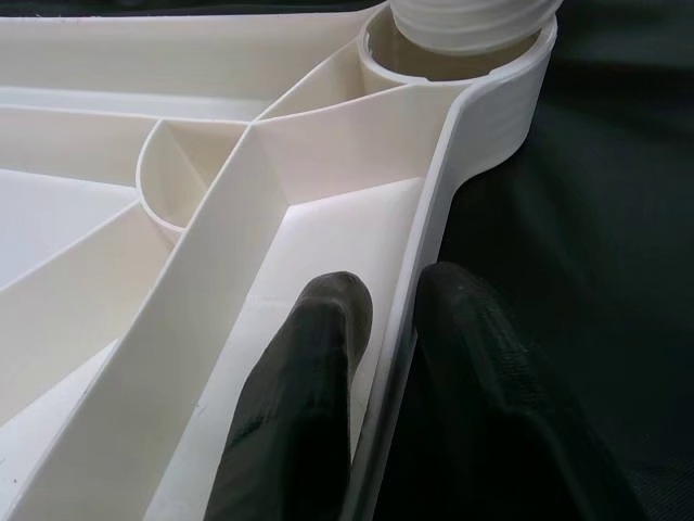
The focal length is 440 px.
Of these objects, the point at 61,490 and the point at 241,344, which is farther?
the point at 241,344

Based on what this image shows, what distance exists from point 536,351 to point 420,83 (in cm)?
8.9

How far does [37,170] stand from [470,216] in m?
0.206

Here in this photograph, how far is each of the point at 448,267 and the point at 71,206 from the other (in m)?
0.184

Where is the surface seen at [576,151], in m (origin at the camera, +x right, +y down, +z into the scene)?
(0.078, -0.038, 0.152)

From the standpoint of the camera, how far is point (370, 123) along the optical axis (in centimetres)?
13.7

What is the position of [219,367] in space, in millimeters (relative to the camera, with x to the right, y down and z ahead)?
(-40, 32, 131)

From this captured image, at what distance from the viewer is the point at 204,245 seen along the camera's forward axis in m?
0.125

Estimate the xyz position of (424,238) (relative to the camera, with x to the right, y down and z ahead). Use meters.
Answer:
(0.016, -0.005, 0.098)

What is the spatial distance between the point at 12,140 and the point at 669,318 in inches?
10.17

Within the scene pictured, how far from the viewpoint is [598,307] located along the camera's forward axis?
11.8 cm

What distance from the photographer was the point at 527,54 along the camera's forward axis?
12.3 centimetres

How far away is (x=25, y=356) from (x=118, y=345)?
5.3 cm

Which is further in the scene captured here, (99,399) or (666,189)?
(666,189)

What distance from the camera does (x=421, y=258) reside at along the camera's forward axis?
98mm

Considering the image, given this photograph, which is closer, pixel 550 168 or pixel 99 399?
pixel 99 399

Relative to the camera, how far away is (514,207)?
0.475 feet

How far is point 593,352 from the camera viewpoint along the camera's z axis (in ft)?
0.364

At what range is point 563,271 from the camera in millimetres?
127

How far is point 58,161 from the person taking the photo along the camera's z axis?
200 millimetres

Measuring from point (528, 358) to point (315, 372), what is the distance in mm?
30
